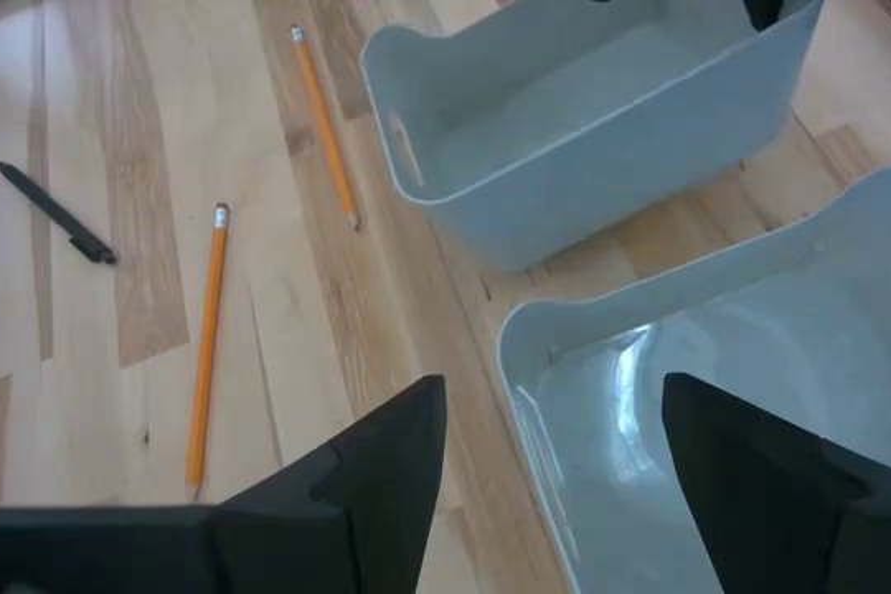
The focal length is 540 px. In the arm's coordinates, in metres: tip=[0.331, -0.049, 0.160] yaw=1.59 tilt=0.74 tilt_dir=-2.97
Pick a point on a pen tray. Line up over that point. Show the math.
Pen tray: pixel (819, 319)
Where the gripper would land: (569, 463)
Offset right in the picture ≈ 0.130 m
Offset up in the picture ≈ 0.071 m
Picture right, in the arm's axes = (cos(yaw), sin(yaw)) = (cos(1.59), sin(1.59)) = (-0.019, 1.000)
Picture up, in the arm's axes = (-sin(yaw), cos(yaw)) = (-1.000, -0.019)
Move = offset right × picture right + offset up × picture up = 0.130 × (-0.019, 1.000) + 0.071 × (-1.000, -0.019) = (-0.073, 0.129) m
Target = tip + move = (0.331, -0.049) + (-0.073, 0.129) = (0.258, 0.080) m
Length of the move = √((-0.073)² + 0.129²) = 0.148 m
Lined up before the move (within 0.02 m)? 0.148 ≥ 0.02, so no
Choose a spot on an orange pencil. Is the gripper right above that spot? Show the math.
Orange pencil: pixel (202, 388)
Where the gripper would land: (569, 463)
Offset right in the picture ≈ -0.210 m
Offset up in the picture ≈ 0.042 m
Picture right, in the arm's axes = (cos(yaw), sin(yaw)) = (cos(1.59), sin(1.59)) = (-0.019, 1.000)
Picture up, in the arm's axes = (-sin(yaw), cos(yaw)) = (-1.000, -0.019)
Move = offset right × picture right + offset up × picture up = -0.210 × (-0.019, 1.000) + 0.042 × (-1.000, -0.019) = (-0.038, -0.211) m
Target = tip + move = (0.331, -0.049) + (-0.038, -0.211) = (0.293, -0.260) m
Length of the move = √((-0.038)² + (-0.211)²) = 0.214 m
Lined up (within 0.02 m)? 0.214 ≥ 0.02, so no
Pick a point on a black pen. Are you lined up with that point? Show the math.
Black pen: pixel (84, 241)
Where the gripper would land: (569, 463)
Offset right in the picture ≈ -0.316 m
Offset up in the picture ≈ 0.143 m
Picture right, in the arm's axes = (cos(yaw), sin(yaw)) = (cos(1.59), sin(1.59)) = (-0.019, 1.000)
Picture up, in the arm's axes = (-sin(yaw), cos(yaw)) = (-1.000, -0.019)
Move = offset right × picture right + offset up × picture up = -0.316 × (-0.019, 1.000) + 0.143 × (-1.000, -0.019) = (-0.137, -0.319) m
Target = tip + move = (0.331, -0.049) + (-0.137, -0.319) = (0.194, -0.368) m
Length of the move = √((-0.137)² + (-0.319)²) = 0.347 m
Lined up (within 0.02 m)? 0.347 ≥ 0.02, so no
